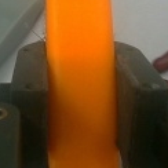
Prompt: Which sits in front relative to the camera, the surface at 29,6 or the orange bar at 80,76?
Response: That would be the orange bar at 80,76.

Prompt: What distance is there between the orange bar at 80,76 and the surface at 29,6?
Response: approx 125 mm

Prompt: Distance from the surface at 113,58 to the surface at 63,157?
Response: Estimated: 30 mm.

